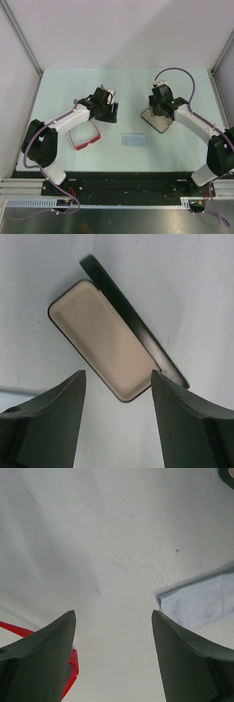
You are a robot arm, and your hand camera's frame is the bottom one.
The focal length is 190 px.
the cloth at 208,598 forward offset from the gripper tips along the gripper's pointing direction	7.0 centimeters
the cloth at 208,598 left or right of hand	Right
